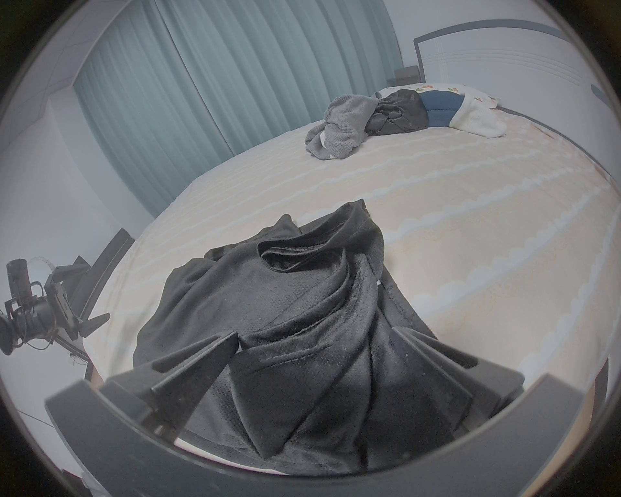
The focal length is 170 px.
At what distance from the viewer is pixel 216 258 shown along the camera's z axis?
0.628 feet

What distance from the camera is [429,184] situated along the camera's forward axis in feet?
0.601

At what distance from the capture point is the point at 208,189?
611 millimetres

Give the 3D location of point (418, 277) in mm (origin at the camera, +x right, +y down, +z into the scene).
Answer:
(85, 23, 117)

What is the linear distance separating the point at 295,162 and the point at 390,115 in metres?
0.276

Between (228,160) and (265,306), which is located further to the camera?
(228,160)

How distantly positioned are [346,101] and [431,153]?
236 millimetres

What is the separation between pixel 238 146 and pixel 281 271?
168.4 cm

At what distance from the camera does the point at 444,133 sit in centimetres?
28.1

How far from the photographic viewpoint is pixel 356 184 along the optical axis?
23.6cm

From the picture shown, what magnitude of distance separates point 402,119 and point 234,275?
49.1 centimetres

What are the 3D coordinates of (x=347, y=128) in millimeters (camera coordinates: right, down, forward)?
(78, -250, 301)

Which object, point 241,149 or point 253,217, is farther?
point 241,149

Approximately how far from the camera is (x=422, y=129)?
32.9 cm

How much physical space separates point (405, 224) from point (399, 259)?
4.5 cm

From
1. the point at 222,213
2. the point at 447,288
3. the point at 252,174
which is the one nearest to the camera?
the point at 447,288

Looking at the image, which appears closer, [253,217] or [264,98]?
[253,217]

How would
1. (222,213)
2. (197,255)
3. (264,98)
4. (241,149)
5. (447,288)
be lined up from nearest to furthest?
(447,288) → (197,255) → (222,213) → (264,98) → (241,149)

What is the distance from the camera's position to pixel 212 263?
0.166 meters

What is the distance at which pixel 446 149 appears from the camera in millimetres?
228

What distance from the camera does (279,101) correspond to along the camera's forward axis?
1098mm

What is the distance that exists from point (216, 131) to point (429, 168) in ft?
5.707

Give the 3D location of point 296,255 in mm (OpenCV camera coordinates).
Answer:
(-11, 6, 134)
